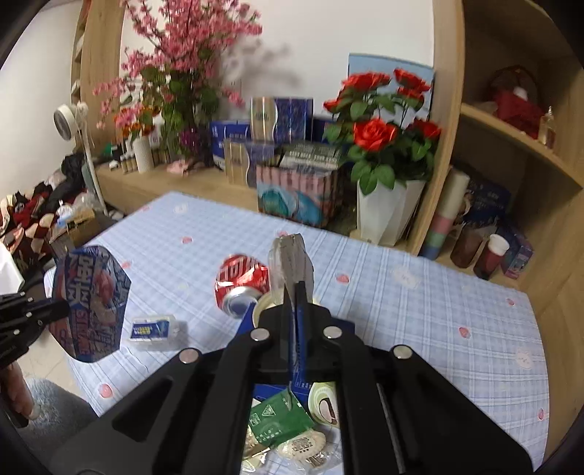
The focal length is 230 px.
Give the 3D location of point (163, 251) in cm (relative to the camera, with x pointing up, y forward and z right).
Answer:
(-3.9, 44.9, -29.1)

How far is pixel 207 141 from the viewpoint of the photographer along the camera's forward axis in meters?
0.932

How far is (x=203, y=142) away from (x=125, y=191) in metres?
0.534

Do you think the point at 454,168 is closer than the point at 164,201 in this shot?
Yes

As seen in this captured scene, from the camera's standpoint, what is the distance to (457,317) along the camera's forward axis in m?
0.323

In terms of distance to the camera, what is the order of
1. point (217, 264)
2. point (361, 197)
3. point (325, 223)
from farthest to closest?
1. point (325, 223)
2. point (361, 197)
3. point (217, 264)

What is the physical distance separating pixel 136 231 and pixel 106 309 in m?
0.434

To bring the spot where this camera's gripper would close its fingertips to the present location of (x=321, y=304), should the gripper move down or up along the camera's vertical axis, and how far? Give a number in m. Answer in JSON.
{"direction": "down", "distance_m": 0.081}

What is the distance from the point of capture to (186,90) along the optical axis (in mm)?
754

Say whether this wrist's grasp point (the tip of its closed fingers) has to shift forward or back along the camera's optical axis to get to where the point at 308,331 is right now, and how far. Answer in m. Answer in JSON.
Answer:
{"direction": "back", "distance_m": 0.048}

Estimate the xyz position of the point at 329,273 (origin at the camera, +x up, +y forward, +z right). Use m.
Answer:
(-0.075, 0.424, 0.070)

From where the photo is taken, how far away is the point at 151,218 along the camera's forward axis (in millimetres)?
564

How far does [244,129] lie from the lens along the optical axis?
0.820 metres

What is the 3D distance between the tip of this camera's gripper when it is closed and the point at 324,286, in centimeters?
27.9

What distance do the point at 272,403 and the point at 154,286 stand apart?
0.309 meters

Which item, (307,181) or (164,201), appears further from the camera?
(164,201)

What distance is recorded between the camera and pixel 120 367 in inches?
8.59

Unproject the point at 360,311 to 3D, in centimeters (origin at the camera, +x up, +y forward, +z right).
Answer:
(-12.8, 35.1, 11.4)

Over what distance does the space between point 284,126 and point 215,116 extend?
514 mm

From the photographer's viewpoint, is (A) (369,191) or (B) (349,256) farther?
(B) (349,256)

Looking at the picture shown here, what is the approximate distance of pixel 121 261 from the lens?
408mm

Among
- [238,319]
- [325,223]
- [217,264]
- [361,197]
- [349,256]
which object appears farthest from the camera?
[325,223]

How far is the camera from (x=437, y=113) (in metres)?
0.402

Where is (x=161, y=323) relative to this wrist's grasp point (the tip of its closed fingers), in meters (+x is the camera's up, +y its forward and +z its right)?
(-0.095, 0.143, -0.194)

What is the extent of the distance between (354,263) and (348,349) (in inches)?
15.62

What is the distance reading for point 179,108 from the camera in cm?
80.4

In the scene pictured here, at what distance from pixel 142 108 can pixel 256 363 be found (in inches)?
36.00
